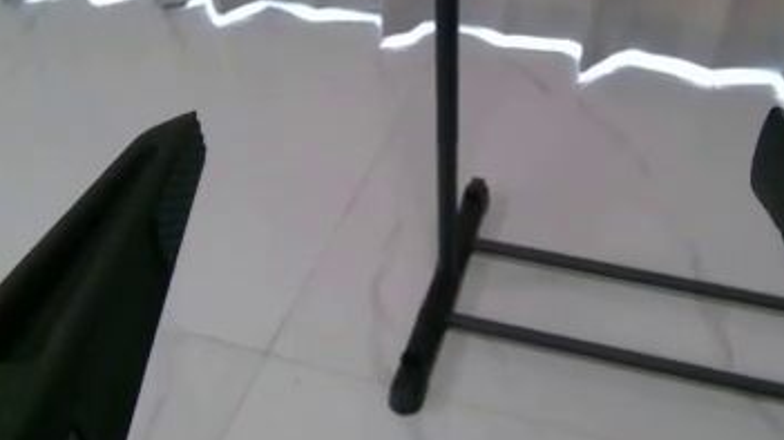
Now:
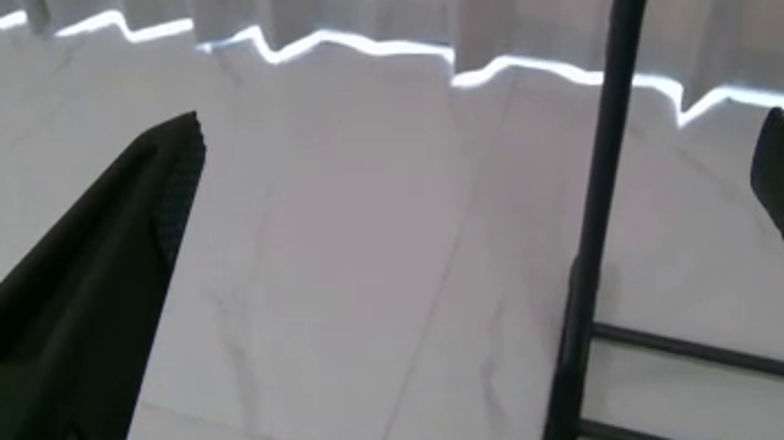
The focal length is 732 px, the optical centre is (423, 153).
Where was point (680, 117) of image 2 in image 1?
[580, 74]
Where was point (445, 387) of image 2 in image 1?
[339, 291]
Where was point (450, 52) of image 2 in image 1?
[378, 18]
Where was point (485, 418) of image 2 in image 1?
[371, 315]
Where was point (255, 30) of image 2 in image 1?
out of view
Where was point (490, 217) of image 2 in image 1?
[399, 157]
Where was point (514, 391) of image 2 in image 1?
[399, 294]
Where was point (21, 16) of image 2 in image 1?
out of view
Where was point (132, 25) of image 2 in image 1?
out of view
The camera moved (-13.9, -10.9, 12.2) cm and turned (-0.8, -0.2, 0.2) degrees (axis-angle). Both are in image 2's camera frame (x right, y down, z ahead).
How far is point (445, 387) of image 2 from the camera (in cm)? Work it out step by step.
In image 1: (339, 291)
Lens distortion: small
Without the rotation = (339, 291) rotated by (0.8, 0.2, -0.2) degrees = (342, 281)
Disparity in y = 281 - 387 = -106 px
Pixels from centre = 281 - 153 = 128 px
Depth = (focal length · move down - pixels from centre · move ahead) / disparity = (732 · (-10.9) - 128 · 12.2) / (-106) = (-7978.8 - 1561.6) / (-106) = -9540.4 / (-106) = 90.0 cm
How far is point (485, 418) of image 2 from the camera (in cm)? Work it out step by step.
In image 1: (371, 315)
Lens distortion: small
Without the rotation = (371, 315) rotated by (0.8, 0.2, -0.2) degrees = (374, 304)
Disparity in y = 304 - 418 = -114 px
Pixels from centre = 304 - 153 = 151 px
Depth = (focal length · move down - pixels from centre · move ahead) / disparity = (732 · (-10.9) - 151 · 12.2) / (-114) = (-7978.8 - 1842.2) / (-114) = -9821 / (-114) = 86.1 cm
